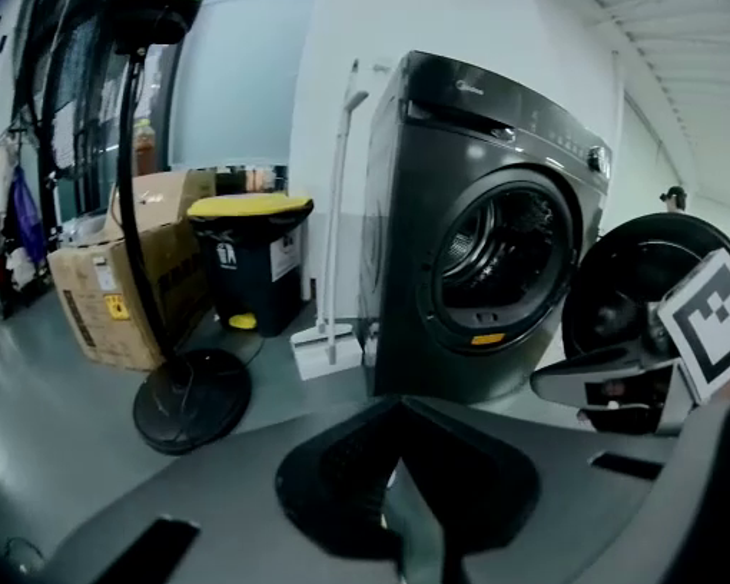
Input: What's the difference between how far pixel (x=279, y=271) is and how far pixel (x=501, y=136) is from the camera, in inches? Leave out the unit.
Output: 22.7
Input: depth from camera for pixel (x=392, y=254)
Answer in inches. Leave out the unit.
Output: 14.6
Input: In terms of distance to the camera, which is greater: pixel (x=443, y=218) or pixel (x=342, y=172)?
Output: pixel (x=342, y=172)
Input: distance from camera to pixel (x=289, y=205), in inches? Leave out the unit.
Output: 30.6
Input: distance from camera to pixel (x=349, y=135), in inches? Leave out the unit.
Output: 33.2
